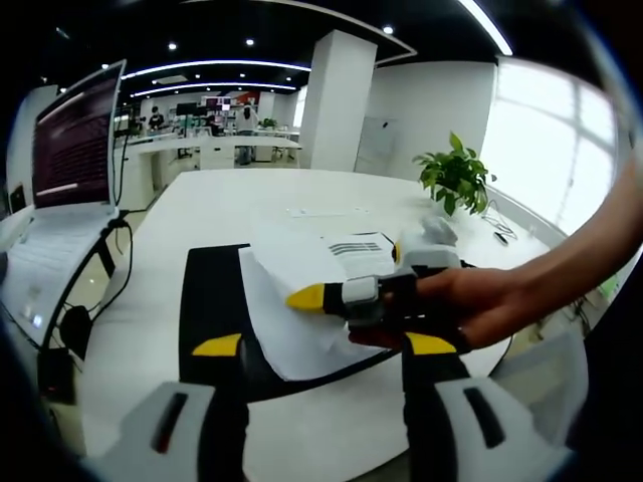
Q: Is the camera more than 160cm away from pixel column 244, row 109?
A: Yes.
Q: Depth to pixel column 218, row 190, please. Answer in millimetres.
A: About 694mm.
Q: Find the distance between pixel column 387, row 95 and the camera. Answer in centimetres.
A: About 293.6cm.
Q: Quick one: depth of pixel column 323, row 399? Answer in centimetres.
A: About 19.4cm.
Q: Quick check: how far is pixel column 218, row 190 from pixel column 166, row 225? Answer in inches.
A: About 11.5in.
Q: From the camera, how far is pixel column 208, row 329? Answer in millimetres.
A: About 242mm.
